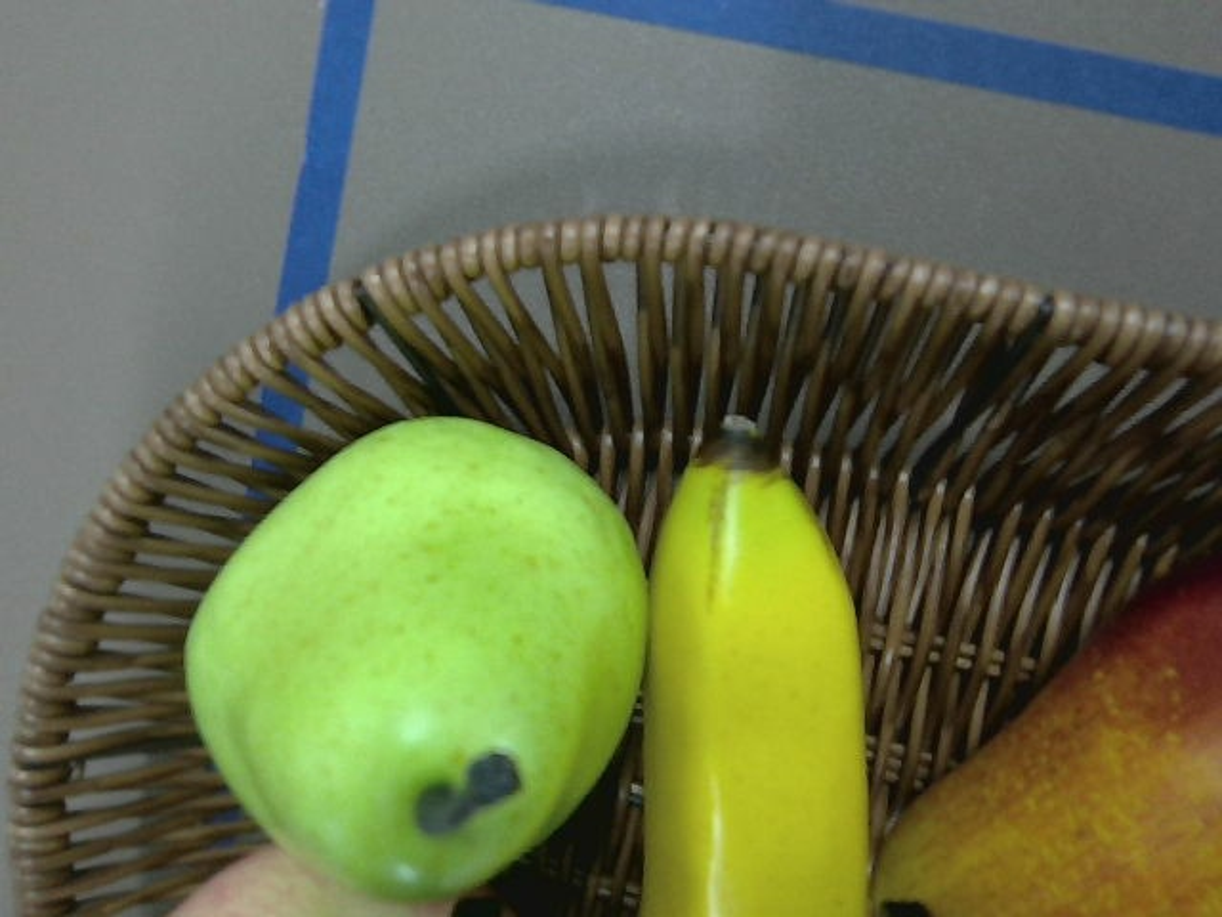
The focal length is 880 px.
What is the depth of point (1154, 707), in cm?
12.7
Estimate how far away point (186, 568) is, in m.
0.182
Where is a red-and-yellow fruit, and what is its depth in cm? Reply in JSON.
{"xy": [1070, 765], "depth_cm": 13.1}
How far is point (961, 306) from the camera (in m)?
0.133
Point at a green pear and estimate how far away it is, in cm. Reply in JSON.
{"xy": [421, 650], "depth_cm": 11.8}
